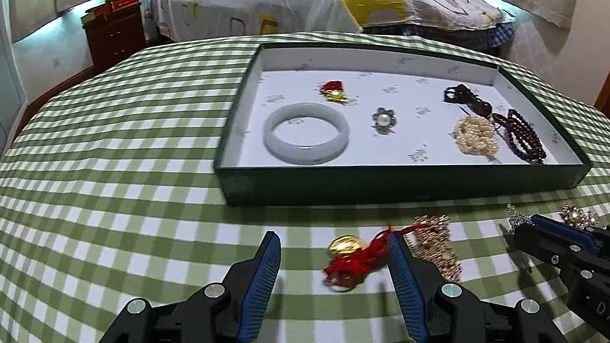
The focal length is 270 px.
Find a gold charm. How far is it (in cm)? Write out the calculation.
Location: (345, 245)
Opposite edges: (328, 250), (362, 239)
Apparent size = √((362 - 328)² + (250 - 239)²) = 36 px
Physical size ≈ 2.0 cm
Distance from the camera = focal length × physical size / apparent size = 270 × 2.0 / 36 = 15.0 cm
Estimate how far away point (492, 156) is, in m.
0.217
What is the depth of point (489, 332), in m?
0.061
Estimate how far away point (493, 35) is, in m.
1.093
